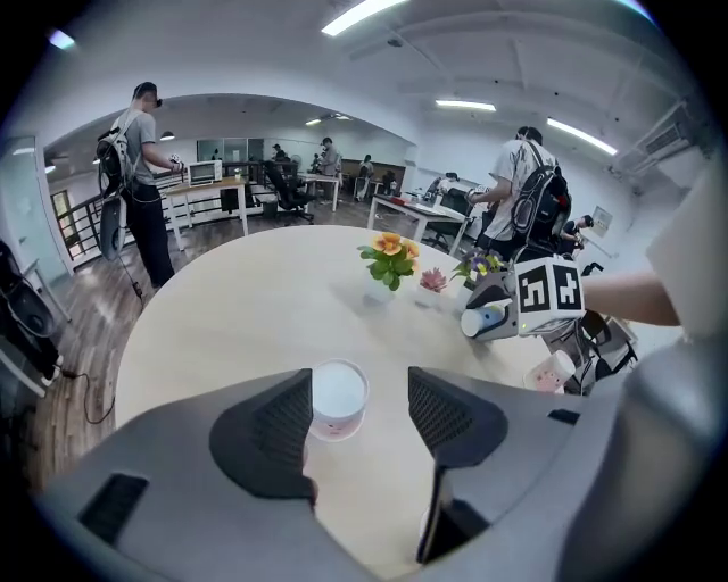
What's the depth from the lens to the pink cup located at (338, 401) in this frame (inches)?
about 4.8 inches
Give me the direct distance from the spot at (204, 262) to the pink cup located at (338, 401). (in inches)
about 19.4 inches
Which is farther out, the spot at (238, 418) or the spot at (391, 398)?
the spot at (391, 398)
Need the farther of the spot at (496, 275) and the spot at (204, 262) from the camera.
the spot at (204, 262)
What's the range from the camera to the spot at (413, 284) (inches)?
about 17.4 inches
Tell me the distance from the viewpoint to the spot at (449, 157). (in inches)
about 139.4 inches
